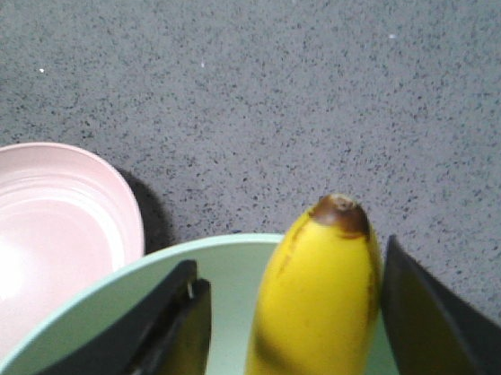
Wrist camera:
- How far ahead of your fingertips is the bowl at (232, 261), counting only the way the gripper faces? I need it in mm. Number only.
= 48
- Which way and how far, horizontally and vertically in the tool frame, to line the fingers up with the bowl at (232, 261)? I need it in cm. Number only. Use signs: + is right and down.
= (-2.3, 2.2)
